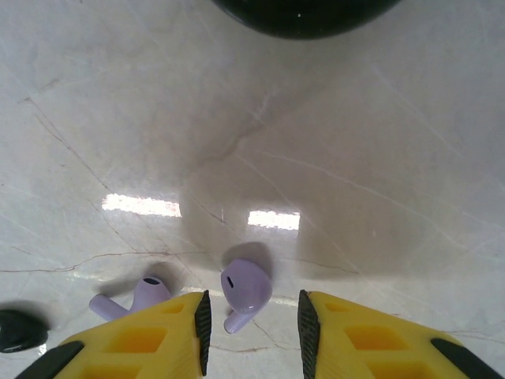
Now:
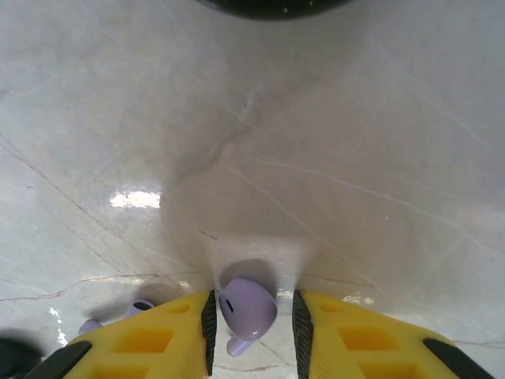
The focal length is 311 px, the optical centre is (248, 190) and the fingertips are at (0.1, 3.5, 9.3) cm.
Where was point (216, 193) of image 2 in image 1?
[229, 180]
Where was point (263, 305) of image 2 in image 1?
[260, 285]
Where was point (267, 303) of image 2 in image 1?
[263, 284]
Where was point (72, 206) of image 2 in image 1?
[99, 185]
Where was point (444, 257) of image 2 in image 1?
[420, 249]
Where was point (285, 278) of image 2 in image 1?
[281, 261]
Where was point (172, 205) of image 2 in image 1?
[188, 189]
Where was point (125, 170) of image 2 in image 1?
[151, 156]
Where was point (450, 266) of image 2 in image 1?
[425, 258]
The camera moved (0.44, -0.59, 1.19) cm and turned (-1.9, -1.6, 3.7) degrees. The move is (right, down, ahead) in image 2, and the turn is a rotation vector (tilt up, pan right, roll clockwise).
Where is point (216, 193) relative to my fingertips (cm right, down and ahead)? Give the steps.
Match in image 1: (229, 180)
Lens distortion: small
With the camera's turn undone = (229, 180) rotated by (1.9, 1.6, -3.7) degrees = (237, 171)
Parallax in y = 171 - 193 = -22 px
Pixels from centre = 171 - 190 = -19 px
Depth = (focal length · move down - pixels from centre · move ahead) / parallax = (311 · (-0.59) - (-19) · 1.19) / (-22) = (-183.49 - (-22.61)) / (-22) = -160.88 / (-22) = 7.3 cm
Right of the camera = (x - centre x) · depth / focal length = (216 - 248) · 7.3 / 311 = -0.8 cm
Down from the camera = (y - centre y) · depth / focal length = (193 - 190) · 7.3 / 311 = 0.1 cm
From the fingertips = (right, down, depth) - fingertips = (-0.8, 0.1, 7.3) - (0.1, 3.5, 9.3) = (-0.9, -3.4, -2.0) cm
Would the fingertips close on that exact spot? no
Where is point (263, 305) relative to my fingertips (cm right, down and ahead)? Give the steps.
Match in image 1: (260, 285)
Lens distortion: small
With the camera's turn undone = (260, 285) rotated by (1.9, 1.6, -3.7) degrees = (274, 273)
Parallax in y = 273 - 305 = -32 px
Pixels from centre = 273 - 190 = 83 px
Depth = (focal length · move down - pixels from centre · move ahead) / parallax = (311 · (-0.59) - 83 · 1.19) / (-32) = (-183.49 - 98.77) / (-32) = -282.26 / (-32) = 8.8 cm
Right of the camera = (x - centre x) · depth / focal length = (263 - 248) · 8.8 / 311 = 0.4 cm
Down from the camera = (y - centre y) · depth / focal length = (305 - 190) · 8.8 / 311 = 3.3 cm
From the fingertips = (right, down, depth) - fingertips = (0.4, 3.3, 8.8) - (0.1, 3.5, 9.3) = (0.3, -0.2, -0.5) cm
Would the fingertips close on that exact spot? yes
